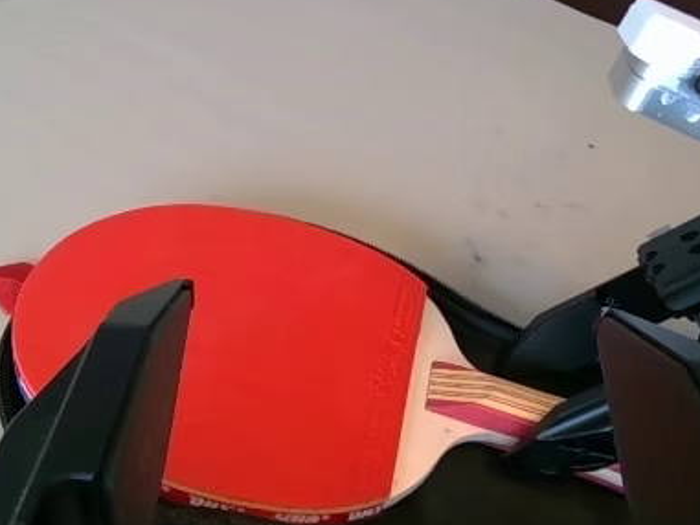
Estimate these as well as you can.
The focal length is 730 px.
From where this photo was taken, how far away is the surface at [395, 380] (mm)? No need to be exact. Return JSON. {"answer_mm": 282}
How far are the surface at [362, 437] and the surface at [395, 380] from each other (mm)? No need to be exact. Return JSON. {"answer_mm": 32}
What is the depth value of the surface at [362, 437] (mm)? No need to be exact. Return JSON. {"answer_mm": 258}
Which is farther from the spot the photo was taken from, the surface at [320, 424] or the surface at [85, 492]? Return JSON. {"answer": "surface at [320, 424]"}
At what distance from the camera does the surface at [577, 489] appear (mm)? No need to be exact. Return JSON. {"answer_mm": 274}
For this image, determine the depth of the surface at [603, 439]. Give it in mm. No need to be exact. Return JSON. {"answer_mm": 260}
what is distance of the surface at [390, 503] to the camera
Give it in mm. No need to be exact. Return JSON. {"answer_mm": 248}
